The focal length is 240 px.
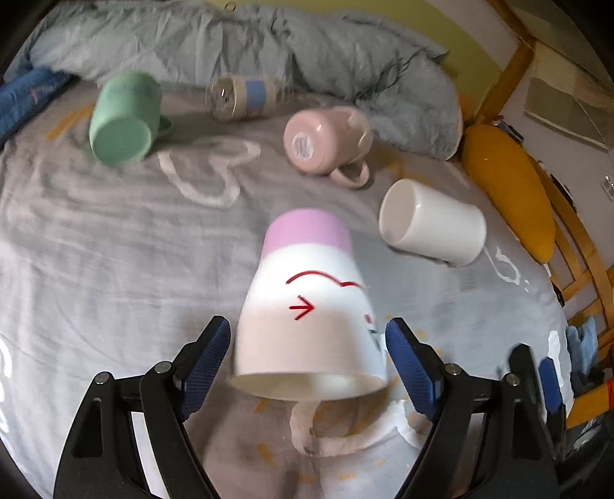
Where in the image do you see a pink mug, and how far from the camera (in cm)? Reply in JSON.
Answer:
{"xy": [326, 139], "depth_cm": 23.1}

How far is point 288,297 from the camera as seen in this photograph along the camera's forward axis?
95mm

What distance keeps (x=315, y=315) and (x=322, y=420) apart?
91 millimetres

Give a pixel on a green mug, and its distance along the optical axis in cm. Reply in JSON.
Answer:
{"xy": [125, 119], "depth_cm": 14.4}

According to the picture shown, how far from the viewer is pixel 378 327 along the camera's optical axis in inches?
7.01

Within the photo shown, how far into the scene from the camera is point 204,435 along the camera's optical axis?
94mm

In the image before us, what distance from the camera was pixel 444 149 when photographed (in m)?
0.566

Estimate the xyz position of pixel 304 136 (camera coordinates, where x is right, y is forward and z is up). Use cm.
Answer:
(-0.1, 24.5, 13.6)

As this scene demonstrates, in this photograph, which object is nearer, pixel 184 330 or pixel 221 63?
pixel 184 330

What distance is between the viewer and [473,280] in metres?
0.262

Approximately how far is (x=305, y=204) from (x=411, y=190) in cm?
10.8

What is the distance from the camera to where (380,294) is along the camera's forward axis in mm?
198

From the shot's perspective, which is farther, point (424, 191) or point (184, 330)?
point (424, 191)

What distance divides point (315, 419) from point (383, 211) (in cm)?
21.9

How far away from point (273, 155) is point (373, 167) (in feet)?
0.518

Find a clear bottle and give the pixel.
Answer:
[245,96]

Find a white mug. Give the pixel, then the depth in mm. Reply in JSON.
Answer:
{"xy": [433, 222], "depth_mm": 204}

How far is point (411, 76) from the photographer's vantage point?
1.701 ft

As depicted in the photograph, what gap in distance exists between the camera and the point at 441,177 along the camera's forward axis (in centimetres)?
45.2

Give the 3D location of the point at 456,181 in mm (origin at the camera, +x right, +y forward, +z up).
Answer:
(390, 498, 194)

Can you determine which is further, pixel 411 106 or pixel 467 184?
pixel 467 184
